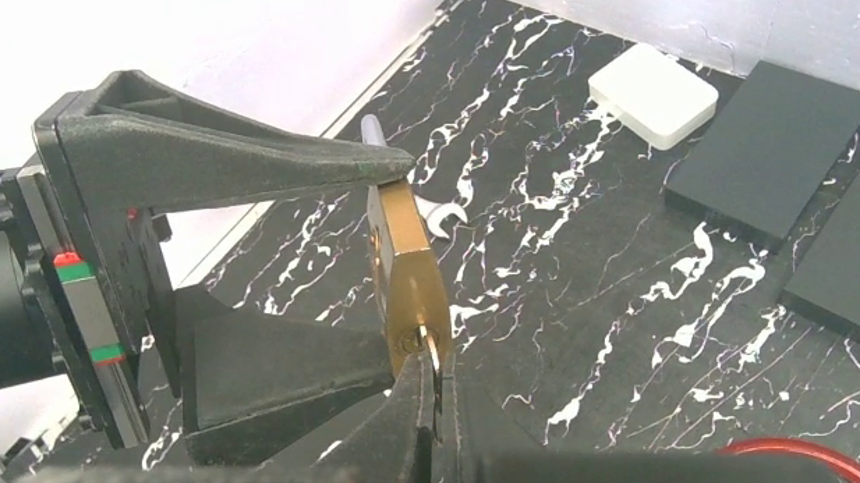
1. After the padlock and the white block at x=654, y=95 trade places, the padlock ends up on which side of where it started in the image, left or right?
right
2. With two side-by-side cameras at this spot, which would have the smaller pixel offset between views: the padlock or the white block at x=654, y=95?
the white block
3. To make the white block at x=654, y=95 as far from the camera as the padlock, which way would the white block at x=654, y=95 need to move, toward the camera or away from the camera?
toward the camera
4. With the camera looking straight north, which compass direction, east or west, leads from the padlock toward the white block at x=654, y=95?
east
